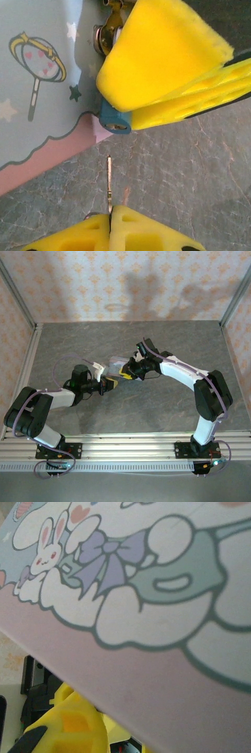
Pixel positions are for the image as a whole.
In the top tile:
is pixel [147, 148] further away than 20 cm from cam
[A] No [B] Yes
B
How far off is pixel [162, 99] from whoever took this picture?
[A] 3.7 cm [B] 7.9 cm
B
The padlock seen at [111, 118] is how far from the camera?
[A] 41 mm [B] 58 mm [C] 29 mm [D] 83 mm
D
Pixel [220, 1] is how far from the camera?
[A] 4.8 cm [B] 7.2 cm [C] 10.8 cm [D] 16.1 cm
B
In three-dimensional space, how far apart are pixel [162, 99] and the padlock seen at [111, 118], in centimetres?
1.8 cm
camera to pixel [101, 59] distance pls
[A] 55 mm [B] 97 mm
B
